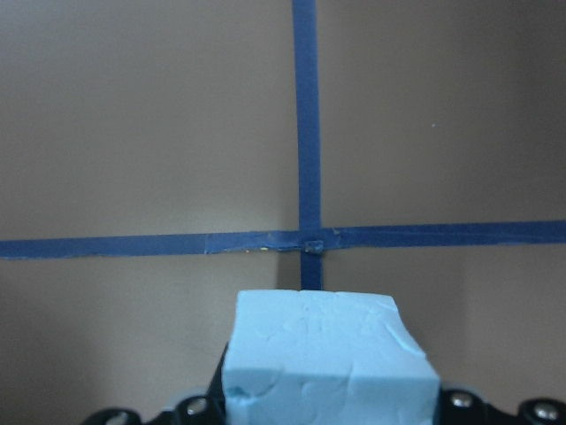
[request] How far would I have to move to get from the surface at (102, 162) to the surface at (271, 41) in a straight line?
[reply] About 0.100m.
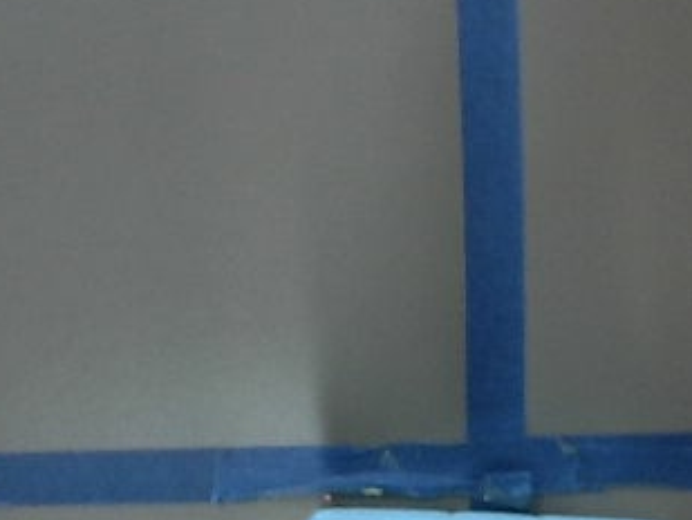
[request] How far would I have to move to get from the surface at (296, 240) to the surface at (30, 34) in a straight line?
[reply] About 0.061m.
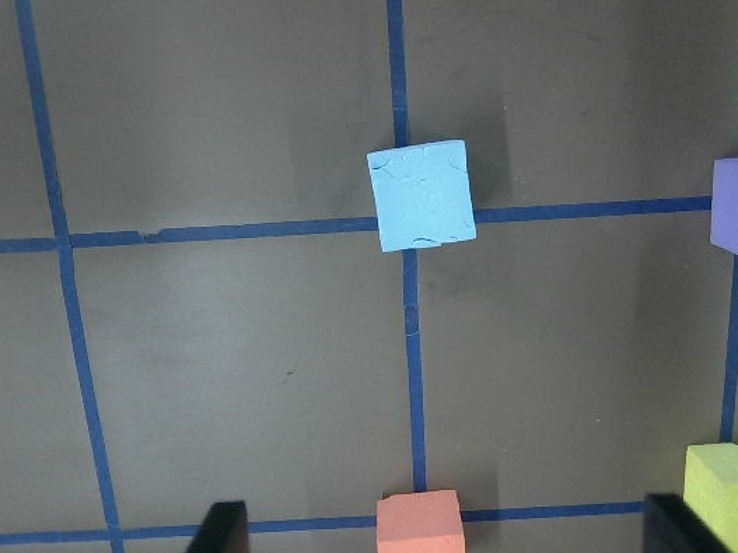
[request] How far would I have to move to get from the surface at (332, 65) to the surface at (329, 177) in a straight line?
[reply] About 0.074m.
